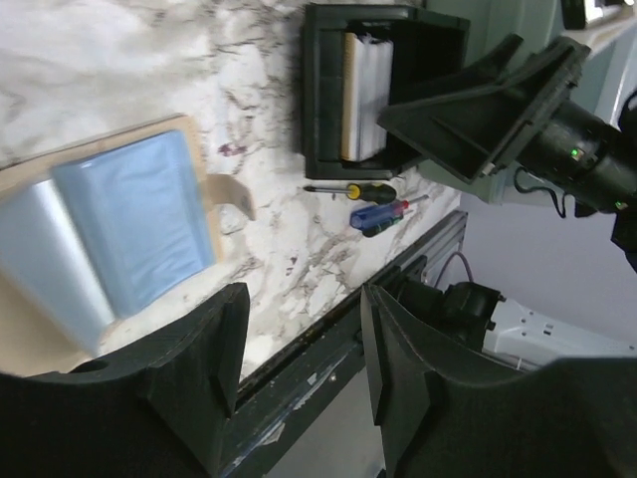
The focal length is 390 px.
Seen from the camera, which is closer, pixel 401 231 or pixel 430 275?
pixel 401 231

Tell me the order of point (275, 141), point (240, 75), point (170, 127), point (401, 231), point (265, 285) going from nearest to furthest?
point (170, 127) → point (240, 75) → point (275, 141) → point (265, 285) → point (401, 231)

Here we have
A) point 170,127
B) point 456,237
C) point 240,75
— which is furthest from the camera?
point 456,237

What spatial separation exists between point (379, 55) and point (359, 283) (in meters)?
0.286

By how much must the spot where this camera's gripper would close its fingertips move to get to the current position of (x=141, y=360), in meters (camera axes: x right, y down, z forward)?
(-0.029, 0.004, -0.073)

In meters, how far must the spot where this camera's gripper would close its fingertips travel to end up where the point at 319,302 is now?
0.288

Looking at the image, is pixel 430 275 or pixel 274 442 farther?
pixel 430 275

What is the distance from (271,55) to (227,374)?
23.8cm

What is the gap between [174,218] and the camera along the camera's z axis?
0.238 metres

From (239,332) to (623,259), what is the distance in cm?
78.2

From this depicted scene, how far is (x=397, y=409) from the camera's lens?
86 millimetres

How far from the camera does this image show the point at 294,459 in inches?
18.99

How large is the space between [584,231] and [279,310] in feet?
2.011

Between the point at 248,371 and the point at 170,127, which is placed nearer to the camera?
the point at 170,127

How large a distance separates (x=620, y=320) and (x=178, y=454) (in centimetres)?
86.4

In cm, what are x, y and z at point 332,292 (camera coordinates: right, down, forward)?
(1.3, 5.6, 45.2)

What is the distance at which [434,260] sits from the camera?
2.406 feet

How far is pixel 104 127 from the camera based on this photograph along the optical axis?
199 millimetres

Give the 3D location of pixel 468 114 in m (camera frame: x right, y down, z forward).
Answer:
(0.098, -0.087, 0.260)

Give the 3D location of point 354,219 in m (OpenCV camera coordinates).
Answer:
(0.036, -0.027, 0.433)

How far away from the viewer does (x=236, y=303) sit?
0.411 feet

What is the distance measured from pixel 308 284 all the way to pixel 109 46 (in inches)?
10.63

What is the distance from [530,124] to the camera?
0.818ft

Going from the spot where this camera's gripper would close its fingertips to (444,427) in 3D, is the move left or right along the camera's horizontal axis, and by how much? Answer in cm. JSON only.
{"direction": "right", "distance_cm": 2.4}

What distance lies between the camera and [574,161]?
0.280 m

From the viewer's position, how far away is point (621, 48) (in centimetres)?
36.8

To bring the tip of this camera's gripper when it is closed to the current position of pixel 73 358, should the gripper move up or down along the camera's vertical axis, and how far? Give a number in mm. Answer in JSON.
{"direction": "down", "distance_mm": 46}
